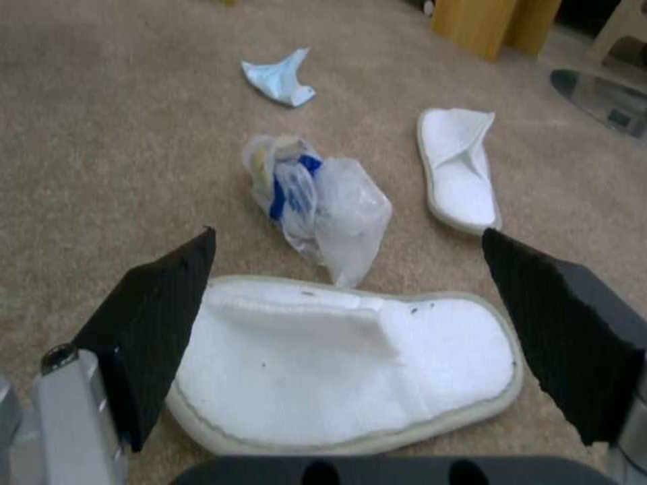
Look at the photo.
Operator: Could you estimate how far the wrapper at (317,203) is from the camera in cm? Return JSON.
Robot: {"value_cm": 30.1}
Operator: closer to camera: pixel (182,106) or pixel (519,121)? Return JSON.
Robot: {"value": "pixel (182,106)"}
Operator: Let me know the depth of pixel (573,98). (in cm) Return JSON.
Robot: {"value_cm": 91.9}
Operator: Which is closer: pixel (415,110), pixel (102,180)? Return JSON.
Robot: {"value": "pixel (102,180)"}
